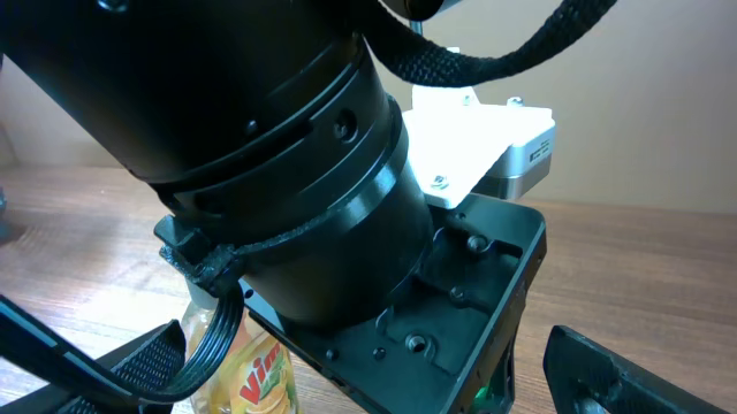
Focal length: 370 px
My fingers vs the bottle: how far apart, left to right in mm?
Centering the tool tip on the bottle calls for a sideways translation of 62 millimeters left.
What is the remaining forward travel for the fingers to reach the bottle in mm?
For the fingertips to be even with the bottle, the arm must advance 67 millimeters.
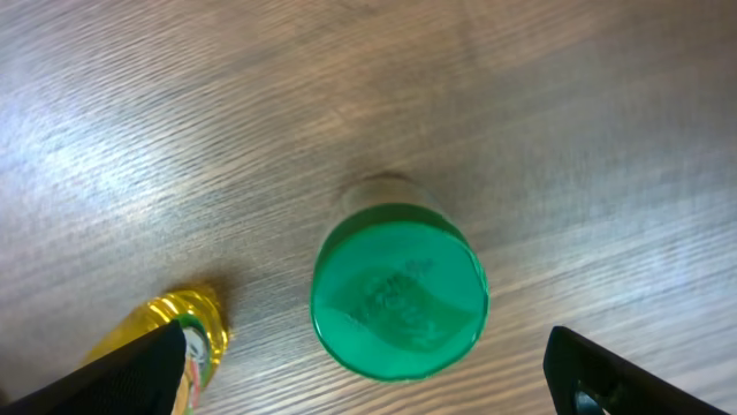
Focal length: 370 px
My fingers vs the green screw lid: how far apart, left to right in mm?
Centering the tool tip on the green screw lid calls for a sideways translation of 13 millimeters right.
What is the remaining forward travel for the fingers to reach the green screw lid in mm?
For the fingertips to be even with the green screw lid, the arm must advance 37 millimeters.
